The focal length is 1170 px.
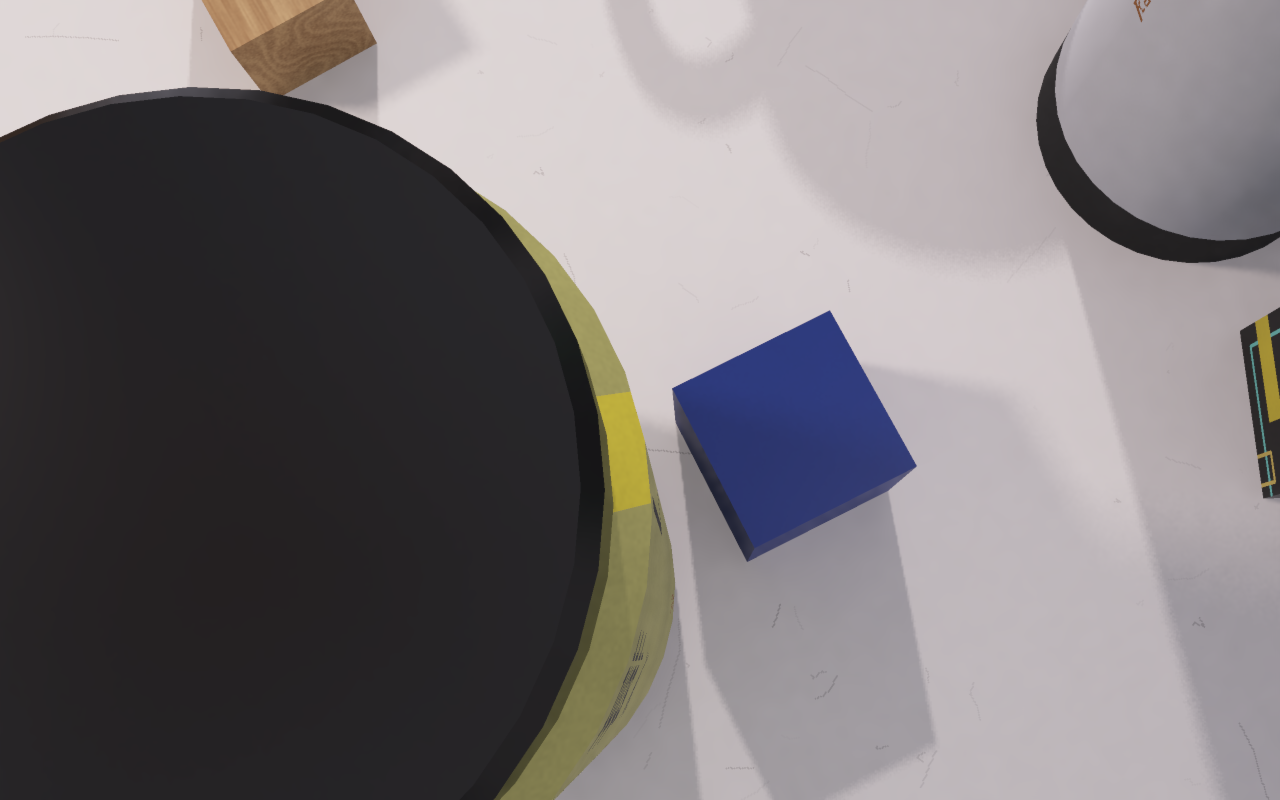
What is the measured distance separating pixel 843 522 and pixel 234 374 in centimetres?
16.9

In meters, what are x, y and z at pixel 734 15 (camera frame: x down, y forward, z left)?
(-0.092, 0.280, -0.023)

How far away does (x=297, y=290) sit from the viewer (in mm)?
109

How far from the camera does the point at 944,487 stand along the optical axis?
0.254m

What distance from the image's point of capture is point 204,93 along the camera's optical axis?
11.5cm

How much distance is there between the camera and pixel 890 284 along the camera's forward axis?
10.40 inches

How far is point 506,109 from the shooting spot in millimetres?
278

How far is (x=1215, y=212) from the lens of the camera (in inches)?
9.21

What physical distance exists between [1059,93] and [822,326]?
3.16 inches

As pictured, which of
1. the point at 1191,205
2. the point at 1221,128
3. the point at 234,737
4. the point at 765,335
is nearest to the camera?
the point at 234,737

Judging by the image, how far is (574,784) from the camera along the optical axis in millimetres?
245

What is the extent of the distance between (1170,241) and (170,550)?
0.724 feet

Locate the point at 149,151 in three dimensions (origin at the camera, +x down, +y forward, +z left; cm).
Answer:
(-2.4, 11.3, 4.8)

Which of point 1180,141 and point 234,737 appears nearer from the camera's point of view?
point 234,737

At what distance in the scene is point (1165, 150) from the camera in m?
0.223

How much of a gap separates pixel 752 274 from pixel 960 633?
0.298ft
